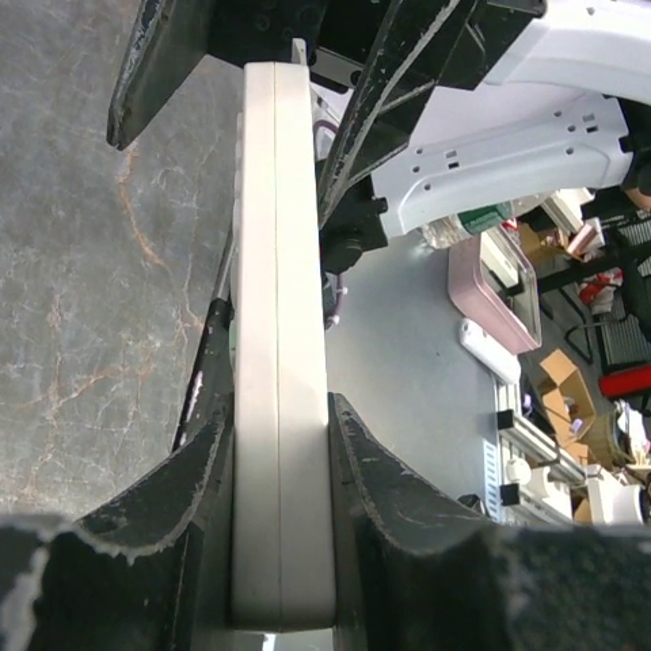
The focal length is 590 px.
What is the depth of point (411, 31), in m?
0.17
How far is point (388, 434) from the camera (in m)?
0.66
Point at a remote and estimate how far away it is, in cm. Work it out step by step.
Pixel: (277, 244)
Edges: (236, 346), (324, 346)
Apparent size = 324 - 236 = 88 px
Physical size: about 1.9 cm
Distance from the camera = focal length * physical size / apparent size = 590 * 1.9 / 88 = 12.7 cm
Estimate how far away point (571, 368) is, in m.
2.92
